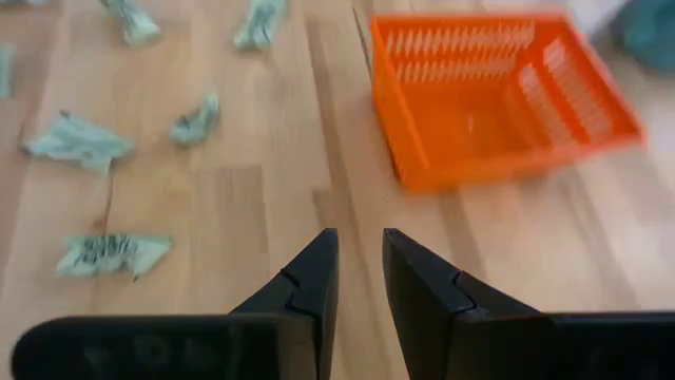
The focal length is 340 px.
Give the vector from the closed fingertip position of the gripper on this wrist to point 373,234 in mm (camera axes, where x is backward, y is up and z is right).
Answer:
(-104, -10, 13)

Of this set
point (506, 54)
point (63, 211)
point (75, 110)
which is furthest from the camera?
point (506, 54)

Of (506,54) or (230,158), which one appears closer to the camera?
(230,158)

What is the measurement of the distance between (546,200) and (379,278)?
0.139 m

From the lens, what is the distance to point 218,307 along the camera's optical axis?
7.23 inches

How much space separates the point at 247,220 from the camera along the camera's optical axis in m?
0.206

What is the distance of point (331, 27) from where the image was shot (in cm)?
28.1

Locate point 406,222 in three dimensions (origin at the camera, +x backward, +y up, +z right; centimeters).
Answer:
(-22.0, -2.1, 4.5)

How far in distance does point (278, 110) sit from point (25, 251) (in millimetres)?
164

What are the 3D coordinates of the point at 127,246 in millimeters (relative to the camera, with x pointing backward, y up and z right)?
(-184, -31, -112)

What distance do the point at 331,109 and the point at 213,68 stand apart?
0.090 m

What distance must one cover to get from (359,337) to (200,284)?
3.59 inches

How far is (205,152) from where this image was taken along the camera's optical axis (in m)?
0.219

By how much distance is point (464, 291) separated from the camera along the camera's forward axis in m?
0.068

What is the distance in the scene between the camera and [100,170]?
20.4cm

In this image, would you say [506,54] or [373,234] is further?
[506,54]

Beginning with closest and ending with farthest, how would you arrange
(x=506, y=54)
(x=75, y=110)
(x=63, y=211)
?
(x=63, y=211) → (x=75, y=110) → (x=506, y=54)

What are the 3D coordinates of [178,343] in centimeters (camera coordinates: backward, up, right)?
(-3.4, -1.6, -1.6)

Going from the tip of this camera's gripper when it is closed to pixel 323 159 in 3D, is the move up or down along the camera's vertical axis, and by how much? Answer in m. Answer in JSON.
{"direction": "up", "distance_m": 0.038}

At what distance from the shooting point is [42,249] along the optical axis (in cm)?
18.2

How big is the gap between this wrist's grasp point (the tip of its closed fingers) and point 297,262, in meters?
0.035

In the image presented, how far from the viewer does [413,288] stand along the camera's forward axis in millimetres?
81

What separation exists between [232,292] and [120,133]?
124 millimetres

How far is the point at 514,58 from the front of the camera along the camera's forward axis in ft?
0.875

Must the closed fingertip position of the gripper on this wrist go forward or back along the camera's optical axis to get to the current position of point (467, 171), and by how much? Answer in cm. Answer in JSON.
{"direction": "forward", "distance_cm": 7.9}

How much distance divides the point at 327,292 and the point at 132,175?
0.187 m

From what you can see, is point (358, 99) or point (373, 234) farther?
point (358, 99)
